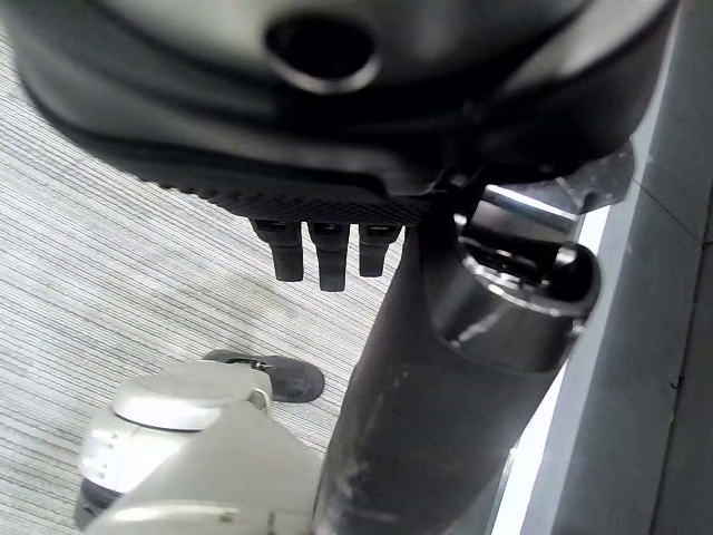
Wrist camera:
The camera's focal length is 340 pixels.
How much distance separates the camera from point (198, 67) (centimetres)? Round it.
It's 5 centimeters away.
So how far away from us is point (133, 268) in this picture (centimetres)? Round it.
Roughly 52 centimeters from the viewpoint.
What's the depth of point (321, 360) in this frame (centimetres)? Round it.
I'd say 60 centimeters.
Compute the norm of the vector from point (294, 323) to point (321, 360). I need it in centimetres. Round it.
My estimate is 8 centimeters.
Where along the depth axis is point (31, 281), counting from the camera (centimetres)? Round it.
Roughly 47 centimeters.
Give me the depth of point (193, 186). I need it in centimetres. Round it.
It's about 6 centimeters away.
Say the depth of point (238, 488). I need it in centimetres. Round it.
Around 14 centimeters.
